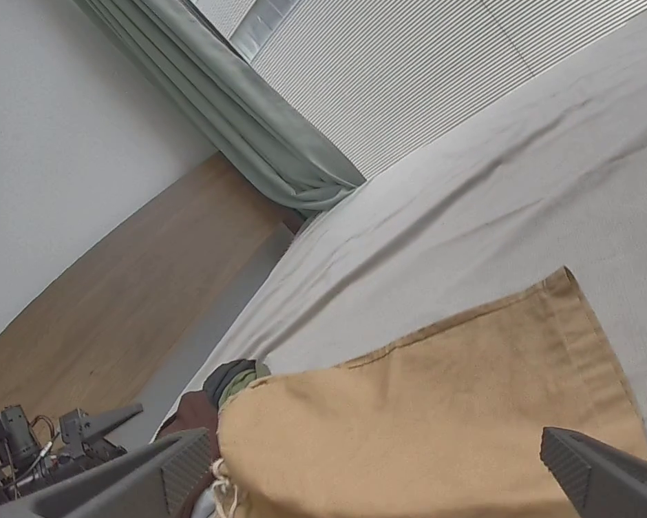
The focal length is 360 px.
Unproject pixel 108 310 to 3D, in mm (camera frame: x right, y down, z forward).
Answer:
(-630, 148, 969)

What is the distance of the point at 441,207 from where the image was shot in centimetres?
58.9

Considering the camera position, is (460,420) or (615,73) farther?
(615,73)

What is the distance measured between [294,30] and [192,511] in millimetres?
1359

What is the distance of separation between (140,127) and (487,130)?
1.25 m

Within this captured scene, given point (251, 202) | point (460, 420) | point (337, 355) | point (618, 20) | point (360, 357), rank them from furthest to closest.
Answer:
point (251, 202), point (618, 20), point (337, 355), point (360, 357), point (460, 420)

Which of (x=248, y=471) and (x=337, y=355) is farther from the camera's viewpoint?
(x=337, y=355)

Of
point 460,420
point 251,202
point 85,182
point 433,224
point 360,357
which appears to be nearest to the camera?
point 460,420

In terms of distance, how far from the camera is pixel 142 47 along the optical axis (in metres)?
1.22

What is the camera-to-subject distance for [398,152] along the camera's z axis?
4.177 ft

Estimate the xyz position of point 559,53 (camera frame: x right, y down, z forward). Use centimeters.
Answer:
(69.4, -62.8, 83.3)

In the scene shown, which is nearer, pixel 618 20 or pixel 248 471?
pixel 248 471

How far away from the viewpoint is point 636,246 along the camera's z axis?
22.4 centimetres

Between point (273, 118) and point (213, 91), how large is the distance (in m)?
0.26

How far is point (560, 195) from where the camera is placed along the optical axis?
355 mm

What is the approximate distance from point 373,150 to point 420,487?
1254 mm

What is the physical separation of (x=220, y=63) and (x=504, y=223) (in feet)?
3.94

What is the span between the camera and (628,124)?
0.34 meters

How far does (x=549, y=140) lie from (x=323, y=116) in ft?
3.20

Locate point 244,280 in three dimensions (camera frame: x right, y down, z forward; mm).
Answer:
(-294, 79, 1312)

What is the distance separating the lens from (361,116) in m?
1.25

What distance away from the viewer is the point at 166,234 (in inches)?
45.92

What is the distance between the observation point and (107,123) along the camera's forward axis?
3.976 feet
